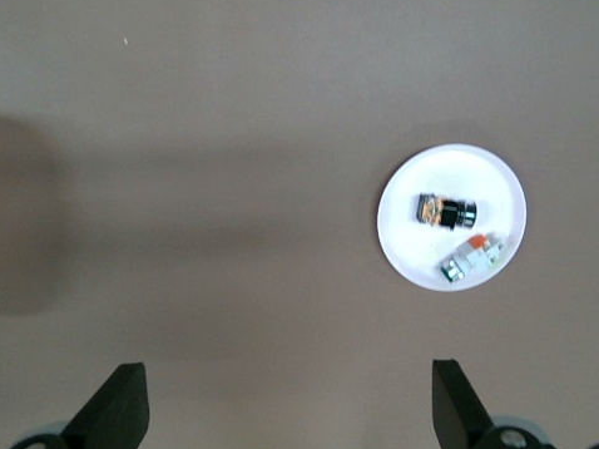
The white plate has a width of eighteen centimetres.
